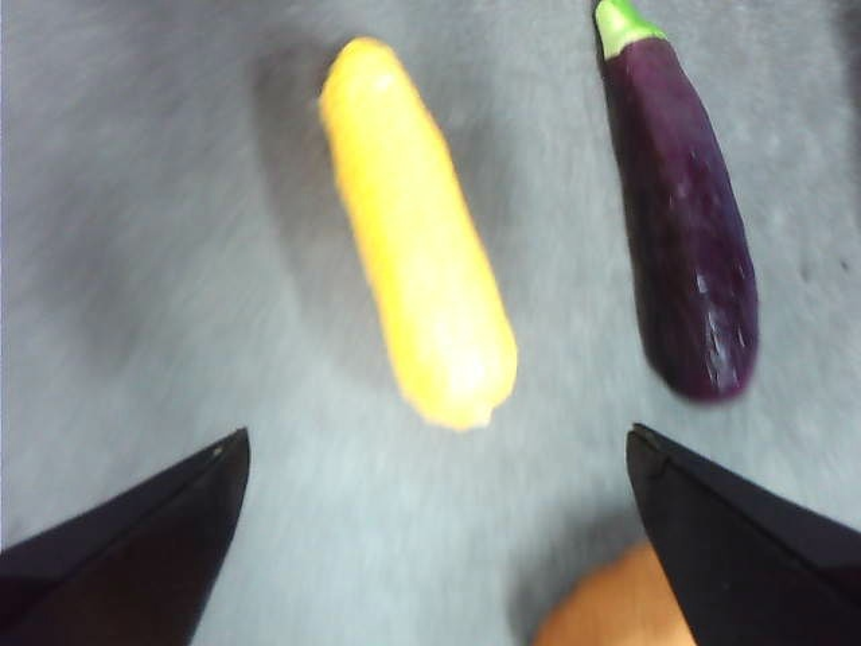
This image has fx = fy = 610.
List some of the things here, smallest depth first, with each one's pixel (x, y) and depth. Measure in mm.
- yellow zucchini: [448, 335], 203 mm
- purple eggplant: [696, 292], 242 mm

